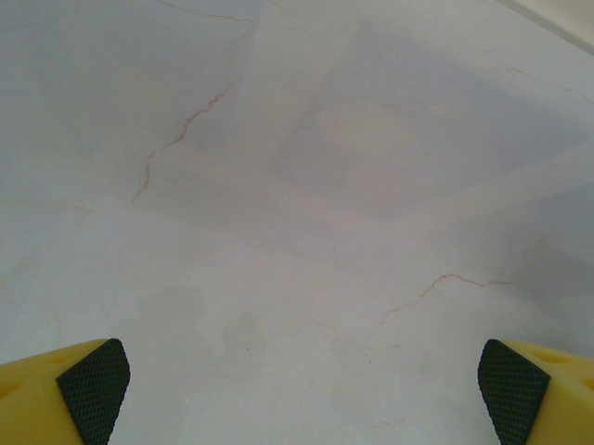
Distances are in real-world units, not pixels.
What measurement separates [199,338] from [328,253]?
0.321 ft

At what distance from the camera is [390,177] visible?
278 mm

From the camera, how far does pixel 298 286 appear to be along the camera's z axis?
0.237 m

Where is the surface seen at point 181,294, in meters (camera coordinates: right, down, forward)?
(-0.068, 0.042, 0.213)

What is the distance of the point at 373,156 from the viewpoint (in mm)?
277

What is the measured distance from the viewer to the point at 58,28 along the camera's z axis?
8.81 inches

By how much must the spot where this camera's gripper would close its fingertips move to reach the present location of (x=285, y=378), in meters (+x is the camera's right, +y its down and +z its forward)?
(-0.009, 0.061, 0.128)

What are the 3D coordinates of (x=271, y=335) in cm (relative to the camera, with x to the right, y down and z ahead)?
(-1.6, 7.0, 22.5)

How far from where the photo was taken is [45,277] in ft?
0.636

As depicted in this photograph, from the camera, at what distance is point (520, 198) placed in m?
0.316

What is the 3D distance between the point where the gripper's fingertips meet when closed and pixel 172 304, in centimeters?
13.9

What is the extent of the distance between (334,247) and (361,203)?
0.130 feet

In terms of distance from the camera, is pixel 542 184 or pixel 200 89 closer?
pixel 200 89

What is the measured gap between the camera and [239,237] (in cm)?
23.2

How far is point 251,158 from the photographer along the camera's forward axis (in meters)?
0.245

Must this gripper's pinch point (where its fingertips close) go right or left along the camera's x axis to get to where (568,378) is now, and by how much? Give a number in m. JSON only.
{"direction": "right", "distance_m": 0.050}

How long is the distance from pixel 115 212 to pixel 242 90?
0.118m

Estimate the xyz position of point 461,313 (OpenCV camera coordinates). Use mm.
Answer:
(123, 69, 272)

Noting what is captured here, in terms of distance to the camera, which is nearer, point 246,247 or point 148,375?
point 148,375

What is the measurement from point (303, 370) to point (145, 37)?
0.239 meters

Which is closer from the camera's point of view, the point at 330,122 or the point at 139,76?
the point at 139,76

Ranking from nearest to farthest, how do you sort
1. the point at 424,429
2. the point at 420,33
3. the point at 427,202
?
the point at 424,429, the point at 427,202, the point at 420,33

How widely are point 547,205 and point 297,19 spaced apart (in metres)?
0.269

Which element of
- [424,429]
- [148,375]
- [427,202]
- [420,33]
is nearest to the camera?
[148,375]

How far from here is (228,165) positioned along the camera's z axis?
0.785ft

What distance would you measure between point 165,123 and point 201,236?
77 millimetres

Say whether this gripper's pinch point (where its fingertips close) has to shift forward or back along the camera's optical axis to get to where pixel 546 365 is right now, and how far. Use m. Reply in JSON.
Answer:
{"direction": "back", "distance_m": 0.019}
